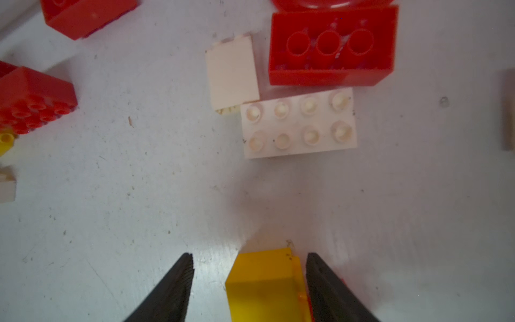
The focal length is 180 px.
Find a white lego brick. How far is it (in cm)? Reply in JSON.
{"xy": [308, 123], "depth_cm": 10.3}
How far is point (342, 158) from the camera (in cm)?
11.7
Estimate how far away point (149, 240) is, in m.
0.144
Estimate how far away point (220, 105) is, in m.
0.117
